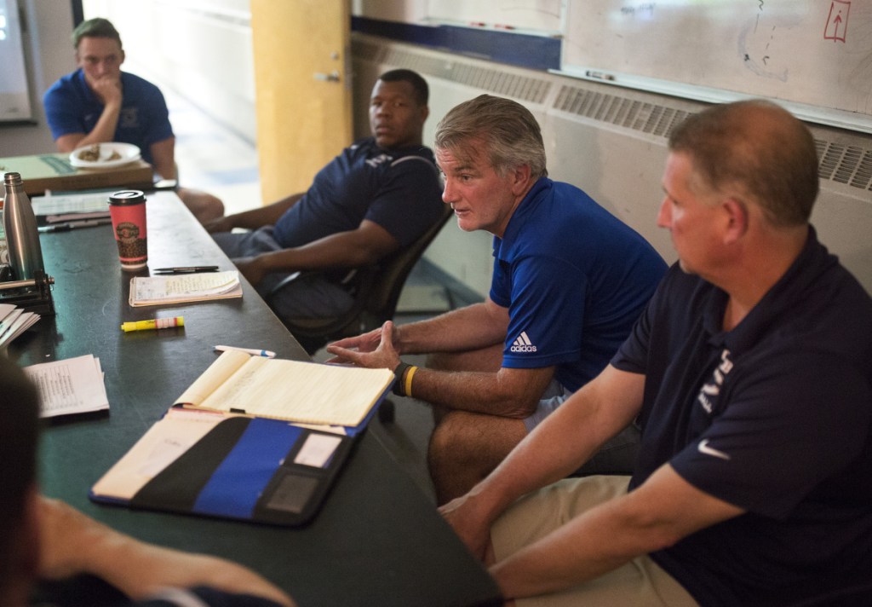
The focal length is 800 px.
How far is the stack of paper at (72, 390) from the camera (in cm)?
145.5
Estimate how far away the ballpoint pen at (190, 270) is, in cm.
211.5
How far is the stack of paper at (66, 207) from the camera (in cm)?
265.8
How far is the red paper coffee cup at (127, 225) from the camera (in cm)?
209.0
